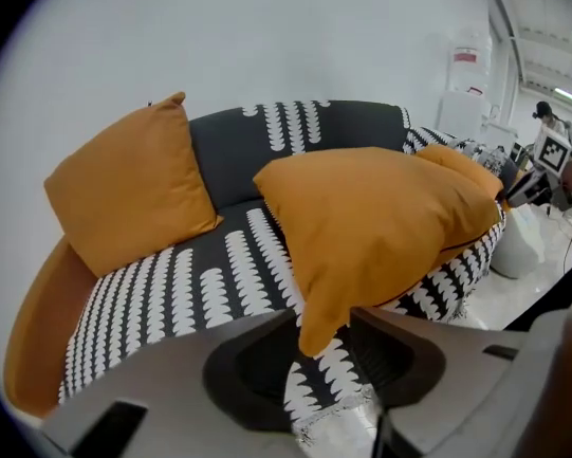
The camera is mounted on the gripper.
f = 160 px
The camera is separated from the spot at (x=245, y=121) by 422 millimeters.
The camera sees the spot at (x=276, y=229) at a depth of 376 millimeters.
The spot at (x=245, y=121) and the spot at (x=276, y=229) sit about 336 millimeters from each other.
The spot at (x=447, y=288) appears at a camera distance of 186 millimeters.
